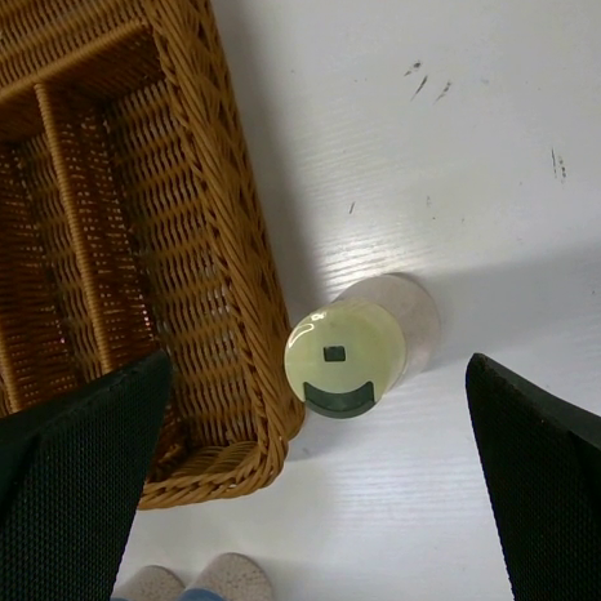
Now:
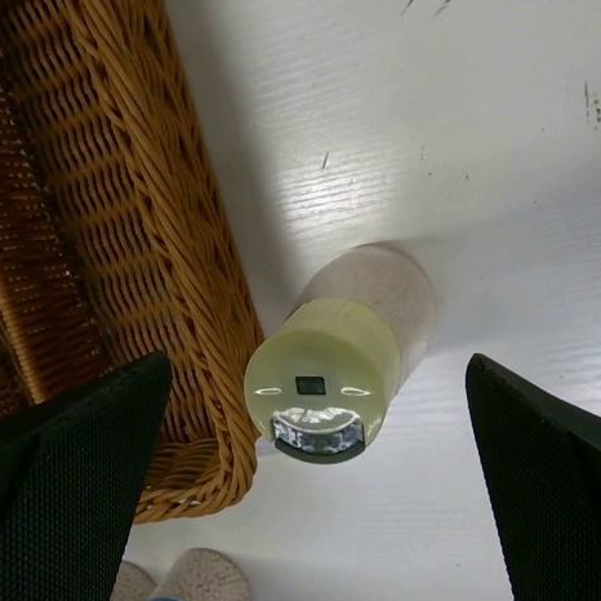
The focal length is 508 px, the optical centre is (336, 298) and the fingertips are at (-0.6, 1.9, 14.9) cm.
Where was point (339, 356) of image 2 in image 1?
[357, 330]
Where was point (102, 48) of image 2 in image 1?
[192, 120]
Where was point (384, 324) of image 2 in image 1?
[395, 321]
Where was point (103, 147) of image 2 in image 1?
[185, 195]
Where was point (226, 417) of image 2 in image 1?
[265, 405]
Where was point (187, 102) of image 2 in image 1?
[247, 164]
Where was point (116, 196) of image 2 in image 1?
[186, 236]
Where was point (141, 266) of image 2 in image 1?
[200, 293]
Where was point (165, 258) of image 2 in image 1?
[226, 275]
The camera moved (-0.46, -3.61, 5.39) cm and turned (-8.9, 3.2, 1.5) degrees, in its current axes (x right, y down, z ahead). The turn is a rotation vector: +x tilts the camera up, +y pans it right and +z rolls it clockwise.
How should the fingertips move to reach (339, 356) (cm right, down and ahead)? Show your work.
Same point in image 1: (357, 330)
Lens distortion: small
Without the rotation = (357, 330) rotated by (8.9, -3.2, -1.5) degrees = (328, 251)
Disparity in y = 251 - 356 = -105 px
Pixels from centre = 251 - 298 = -47 px
Depth = (focal length * move down - pixels from centre * move ahead) / disparity = (508 * (-3.61) - (-47) * 5.39) / (-105) = (-1833.88 - (-253.33)) / (-105) = -1580.55 / (-105) = 15.1 cm
Right of the camera = (x - centre x) * depth / focal length = (339 - 336) * 15.1 / 508 = 0.1 cm
Down from the camera = (y - centre y) * depth / focal length = (356 - 298) * 15.1 / 508 = 1.7 cm
From the fingertips = (right, down, depth) - fingertips = (0.1, 1.7, 15.1) - (-0.6, 1.9, 14.9) = (0.7, -0.2, 0.2) cm
Is that point where the fingertips would close? yes
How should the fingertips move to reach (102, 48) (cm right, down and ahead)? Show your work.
Same point in image 1: (192, 120)
Lens distortion: small
Without the rotation = (192, 120) rotated by (8.9, -3.2, -1.5) degrees = (143, 26)
Disparity in x = 143 - 102 = 41 px
Pixels from centre = 143 - 336 = -193 px
Depth = (focal length * move right - pixels from centre * move ahead) / disparity = (508 * (-0.46) - (-193) * 5.39) / 41 = (-233.68 - (-1040.27)) / 41 = 806.59 / 41 = 19.7 cm
Right of the camera ≈ -9.2 cm
Down from the camera ≈ -9.8 cm
From the fingertips = (right, down, depth) - fingertips = (-9.2, -9.8, 19.7) - (-0.6, 1.9, 14.9) = (-8.6, -11.7, 4.8) cm
Is that point where the fingertips would close? no
